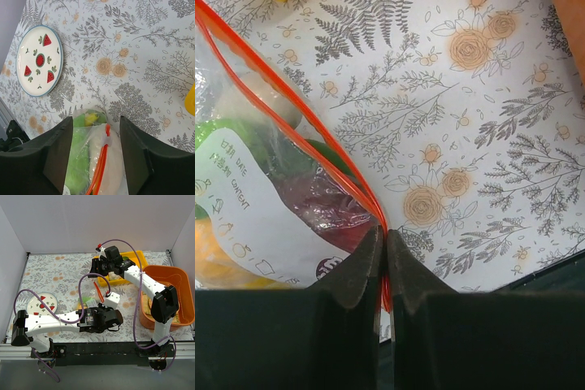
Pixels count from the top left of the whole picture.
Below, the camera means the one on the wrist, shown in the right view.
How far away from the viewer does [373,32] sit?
344 mm

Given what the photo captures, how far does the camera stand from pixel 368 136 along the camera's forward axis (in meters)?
0.339

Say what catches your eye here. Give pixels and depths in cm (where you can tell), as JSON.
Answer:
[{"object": "dark red fruit", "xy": [338, 217], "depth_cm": 17.4}, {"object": "orange zip strip", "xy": [289, 131]}]

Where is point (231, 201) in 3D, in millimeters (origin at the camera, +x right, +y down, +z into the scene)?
(-95, 4, 190)

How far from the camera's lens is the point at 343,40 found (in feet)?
1.138

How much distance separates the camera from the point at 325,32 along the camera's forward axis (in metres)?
0.349

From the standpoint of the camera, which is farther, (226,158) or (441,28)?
(441,28)

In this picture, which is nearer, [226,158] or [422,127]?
[226,158]

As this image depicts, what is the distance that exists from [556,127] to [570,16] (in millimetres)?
99

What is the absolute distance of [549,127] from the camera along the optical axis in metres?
0.323

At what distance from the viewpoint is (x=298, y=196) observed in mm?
181

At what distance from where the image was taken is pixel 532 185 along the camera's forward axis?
1.055 feet

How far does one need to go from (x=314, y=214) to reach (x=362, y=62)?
0.227 metres

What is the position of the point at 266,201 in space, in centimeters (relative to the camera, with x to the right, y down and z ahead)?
(-7.2, 0.4, 18.5)

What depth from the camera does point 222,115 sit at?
0.203 metres

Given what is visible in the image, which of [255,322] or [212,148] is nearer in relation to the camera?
[255,322]

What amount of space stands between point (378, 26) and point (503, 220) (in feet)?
0.803

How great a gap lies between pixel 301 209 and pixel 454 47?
255mm
